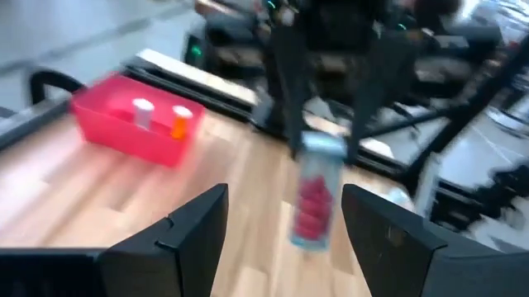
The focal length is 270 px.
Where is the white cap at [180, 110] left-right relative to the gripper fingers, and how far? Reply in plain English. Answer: The side offset from the fingertips to the white cap at [180, 110] works out to 16.7 cm left.
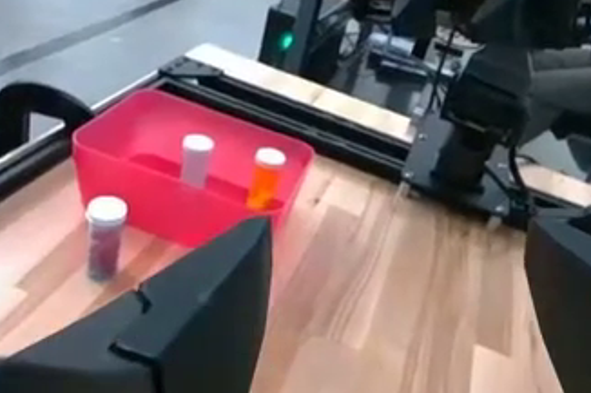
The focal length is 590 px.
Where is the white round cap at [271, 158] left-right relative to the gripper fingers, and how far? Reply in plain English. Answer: The side offset from the fingertips to the white round cap at [271, 158] works out to 9.1 cm left.
